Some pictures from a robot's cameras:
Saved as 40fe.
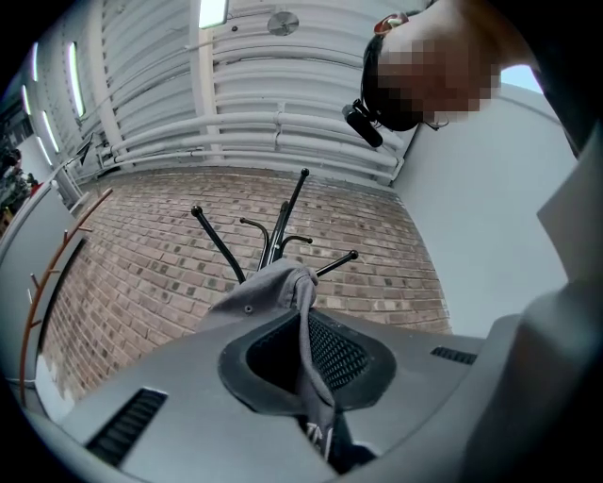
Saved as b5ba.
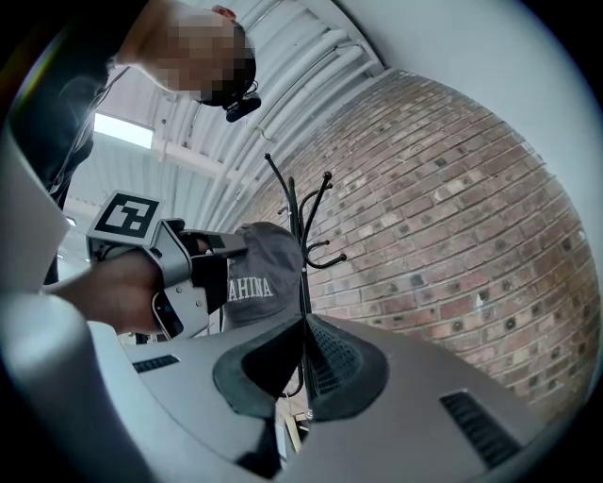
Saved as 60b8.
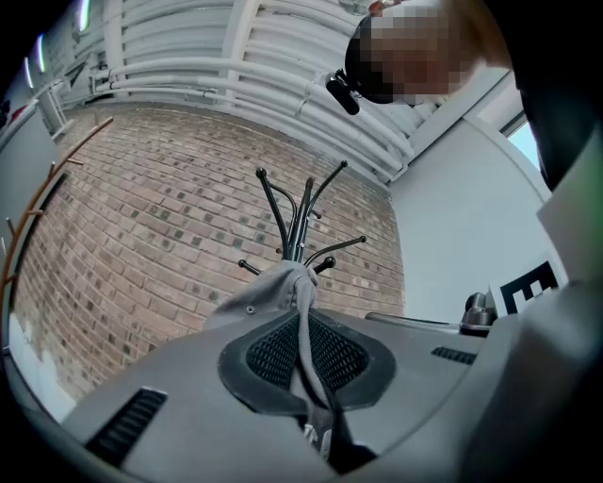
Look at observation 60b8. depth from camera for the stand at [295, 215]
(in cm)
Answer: 43.0
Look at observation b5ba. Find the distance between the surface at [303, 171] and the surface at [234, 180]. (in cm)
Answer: 83.8
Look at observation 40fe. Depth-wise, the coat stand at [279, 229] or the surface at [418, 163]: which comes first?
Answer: coat stand at [279, 229]
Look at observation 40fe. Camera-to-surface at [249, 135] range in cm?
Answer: 92.1
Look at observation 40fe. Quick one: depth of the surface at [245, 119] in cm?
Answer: 82.0
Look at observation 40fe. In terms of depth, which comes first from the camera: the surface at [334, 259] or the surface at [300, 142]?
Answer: surface at [334, 259]
